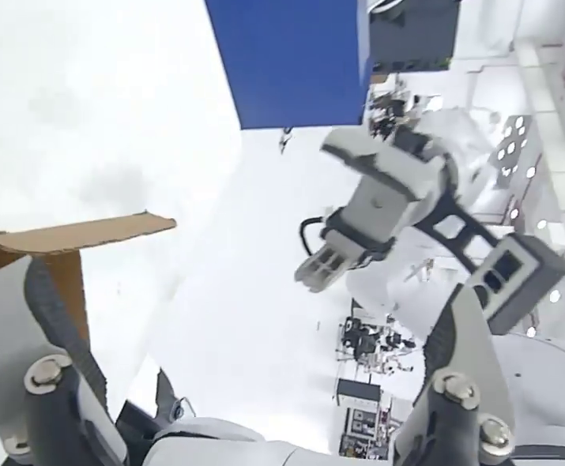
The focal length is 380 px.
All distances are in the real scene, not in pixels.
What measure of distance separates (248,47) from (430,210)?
947mm

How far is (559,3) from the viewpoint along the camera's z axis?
20.326ft

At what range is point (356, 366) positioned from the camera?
21.600 ft

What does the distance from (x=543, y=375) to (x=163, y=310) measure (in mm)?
476

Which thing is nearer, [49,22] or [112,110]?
[49,22]

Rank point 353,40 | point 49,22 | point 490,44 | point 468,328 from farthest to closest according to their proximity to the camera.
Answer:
point 490,44
point 353,40
point 49,22
point 468,328

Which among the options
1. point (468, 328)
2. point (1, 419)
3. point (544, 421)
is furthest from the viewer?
point (544, 421)

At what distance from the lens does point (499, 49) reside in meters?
6.617

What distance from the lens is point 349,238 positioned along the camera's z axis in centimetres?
26.6

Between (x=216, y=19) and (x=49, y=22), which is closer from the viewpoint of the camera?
(x=49, y=22)

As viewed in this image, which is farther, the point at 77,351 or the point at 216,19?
the point at 216,19

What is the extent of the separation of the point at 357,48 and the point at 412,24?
13.741ft

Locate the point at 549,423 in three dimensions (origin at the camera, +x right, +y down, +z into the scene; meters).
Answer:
(0.322, 0.227, 0.439)

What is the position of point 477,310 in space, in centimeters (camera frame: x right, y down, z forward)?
(5.5, 2.2, 10.8)

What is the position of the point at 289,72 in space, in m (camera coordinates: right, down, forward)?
(0.019, -0.445, 1.098)

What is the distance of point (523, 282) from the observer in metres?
0.237

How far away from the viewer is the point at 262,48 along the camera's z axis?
42.11 inches

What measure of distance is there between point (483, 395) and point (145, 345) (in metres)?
0.404

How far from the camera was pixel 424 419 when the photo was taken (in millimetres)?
77

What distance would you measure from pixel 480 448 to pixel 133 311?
0.383 metres

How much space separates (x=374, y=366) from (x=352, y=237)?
7.057 meters

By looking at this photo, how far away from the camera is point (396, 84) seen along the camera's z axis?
6.359 metres

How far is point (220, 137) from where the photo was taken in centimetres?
56.9
